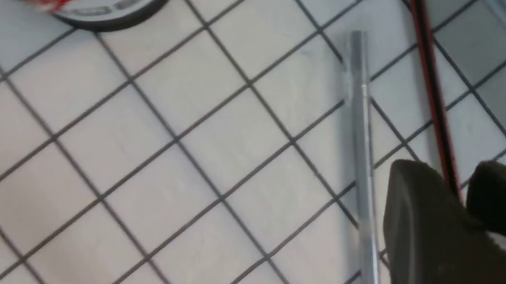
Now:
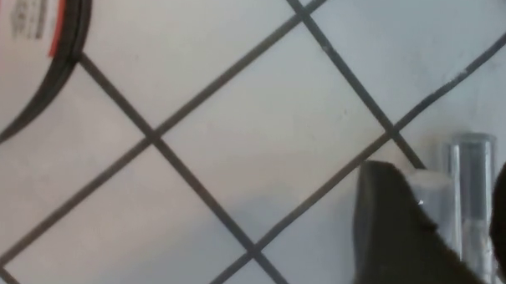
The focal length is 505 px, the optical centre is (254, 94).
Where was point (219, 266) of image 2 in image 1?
[233, 91]
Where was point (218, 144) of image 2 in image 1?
[234, 32]
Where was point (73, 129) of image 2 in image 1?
[169, 21]
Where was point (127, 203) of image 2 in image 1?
[191, 57]
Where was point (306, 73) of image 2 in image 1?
[275, 0]
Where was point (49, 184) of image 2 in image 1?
[157, 45]
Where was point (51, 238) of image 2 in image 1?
[156, 71]
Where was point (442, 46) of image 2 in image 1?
out of view
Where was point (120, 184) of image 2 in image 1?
[189, 48]
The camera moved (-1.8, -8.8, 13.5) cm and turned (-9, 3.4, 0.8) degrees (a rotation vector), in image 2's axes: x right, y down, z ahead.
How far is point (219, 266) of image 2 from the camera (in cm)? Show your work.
Same point in image 1: (233, 91)
Lens distortion: small
Without the rotation = (233, 91) rotated by (9, -3.4, -0.8) degrees = (202, 11)
Parallax in y = 11 − 266 = -255 px
Pixels from centre = 11 − 94 = -83 px
Depth = (focal length × move down − pixels from centre × move ahead) ÷ parallax = (505 × (-8.8) − (-83) × 13.5) ÷ (-255) = (-4444 − (-1120.5)) ÷ (-255) = -3323.5 ÷ (-255) = 13.0 cm
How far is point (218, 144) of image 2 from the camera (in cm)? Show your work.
Same point in image 1: (234, 32)
Lens distortion: small
Without the rotation = (234, 32) rotated by (9, -3.4, -0.8) degrees = (201, -51)
Parallax in y = -51 − 144 = -195 px
Pixels from centre = -51 − 94 = -145 px
Depth = (focal length × move down − pixels from centre × move ahead) ÷ parallax = (505 × (-8.8) − (-145) × 13.5) ÷ (-195) = (-4444 − (-1957.5)) ÷ (-195) = -2486.5 ÷ (-195) = 12.8 cm
